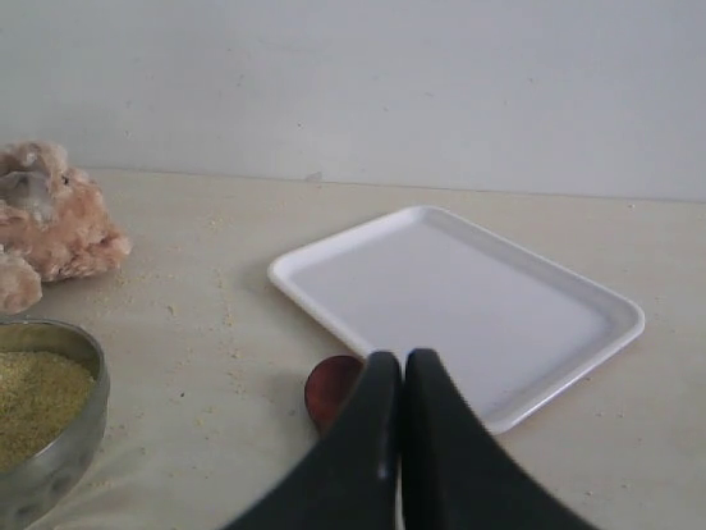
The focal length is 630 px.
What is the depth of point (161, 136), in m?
0.726
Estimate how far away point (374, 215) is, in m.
0.643
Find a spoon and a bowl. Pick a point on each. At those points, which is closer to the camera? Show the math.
Spoon: pixel (330, 382), depth ≈ 39.2 cm
Bowl: pixel (35, 484), depth ≈ 29.9 cm
Compare the depths: 29.9 < 39.2
Answer: bowl
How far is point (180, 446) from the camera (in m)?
0.376
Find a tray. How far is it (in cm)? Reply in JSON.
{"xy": [416, 278], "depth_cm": 53.1}
